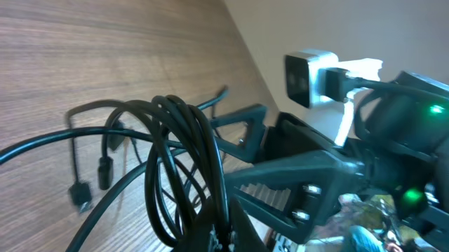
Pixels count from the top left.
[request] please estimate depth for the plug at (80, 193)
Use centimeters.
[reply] About 25.1 centimeters.
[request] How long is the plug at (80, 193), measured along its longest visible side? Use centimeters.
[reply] About 3.4 centimeters.
